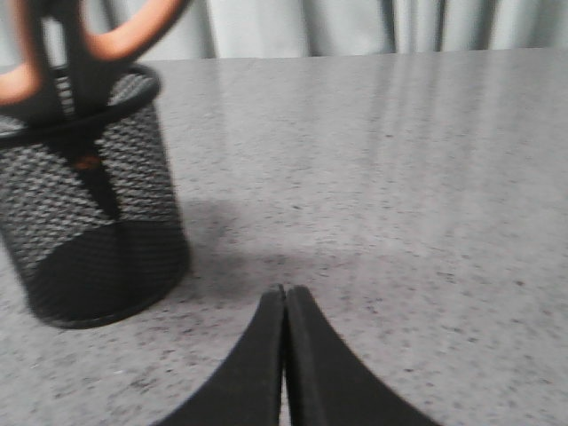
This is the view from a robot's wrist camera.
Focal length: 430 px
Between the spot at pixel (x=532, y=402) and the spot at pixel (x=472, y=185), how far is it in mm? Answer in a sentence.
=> My estimate is 152 millimetres.
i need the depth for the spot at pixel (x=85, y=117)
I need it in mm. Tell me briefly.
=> Around 155 millimetres.
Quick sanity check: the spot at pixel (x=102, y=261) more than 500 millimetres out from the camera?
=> No.
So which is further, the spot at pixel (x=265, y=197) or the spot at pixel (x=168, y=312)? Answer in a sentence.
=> It's the spot at pixel (x=265, y=197).
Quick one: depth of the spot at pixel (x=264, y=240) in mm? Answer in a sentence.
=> It's 247 millimetres away.
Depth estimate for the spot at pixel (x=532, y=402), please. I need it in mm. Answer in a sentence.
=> It's 154 millimetres away.
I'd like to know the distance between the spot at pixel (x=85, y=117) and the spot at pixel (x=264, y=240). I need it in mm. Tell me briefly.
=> roughly 120 millimetres
